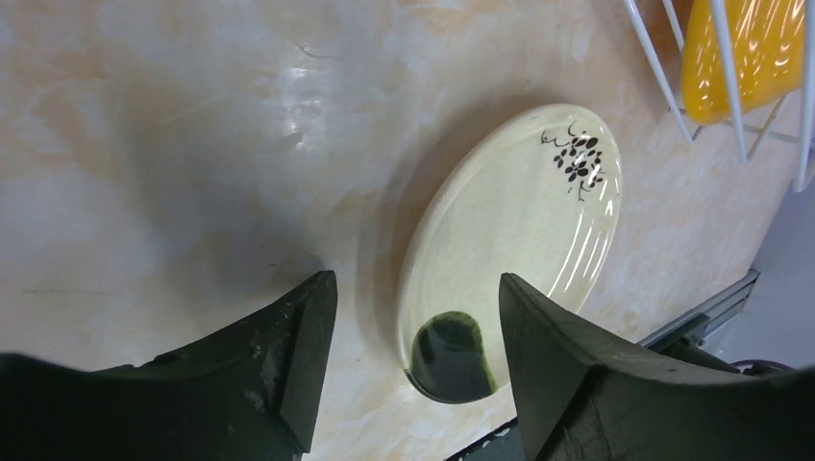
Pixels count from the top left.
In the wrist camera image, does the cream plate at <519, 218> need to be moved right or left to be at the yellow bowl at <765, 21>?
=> right
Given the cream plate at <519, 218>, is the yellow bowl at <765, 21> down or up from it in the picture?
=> up
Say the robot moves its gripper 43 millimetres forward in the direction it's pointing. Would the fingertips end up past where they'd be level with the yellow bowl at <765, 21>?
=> no
